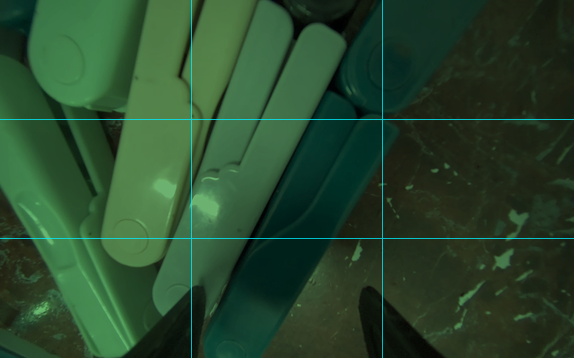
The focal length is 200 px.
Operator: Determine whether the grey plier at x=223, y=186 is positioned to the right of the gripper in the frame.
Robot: no
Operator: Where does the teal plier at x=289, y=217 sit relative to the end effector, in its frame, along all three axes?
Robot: right 0.003m, up 0.035m, forward 0.009m
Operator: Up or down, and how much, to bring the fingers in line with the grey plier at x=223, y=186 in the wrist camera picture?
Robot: up 0.047m
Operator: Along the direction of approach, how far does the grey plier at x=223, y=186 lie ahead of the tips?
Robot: 0.014m
